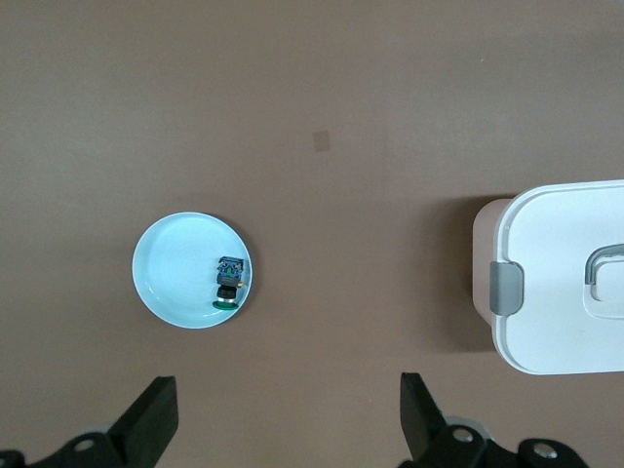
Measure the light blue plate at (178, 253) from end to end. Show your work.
True span ≈ 18.5 cm
Endpoints: (133, 270), (252, 270)
Span in the image = 252 − 133 = 119 px
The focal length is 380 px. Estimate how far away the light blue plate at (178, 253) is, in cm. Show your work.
Distance from the camera = focal length × true span ÷ span in the image = 380 × 18.5 ÷ 119 = 59.1 cm
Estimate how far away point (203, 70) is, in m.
0.557
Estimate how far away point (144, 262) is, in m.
0.593
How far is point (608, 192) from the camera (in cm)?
42.7
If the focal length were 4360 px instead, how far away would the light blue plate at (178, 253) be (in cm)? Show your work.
Distance from the camera = focal length × true span ÷ span in the image = 4360 × 18.5 ÷ 119 = 677.8 cm
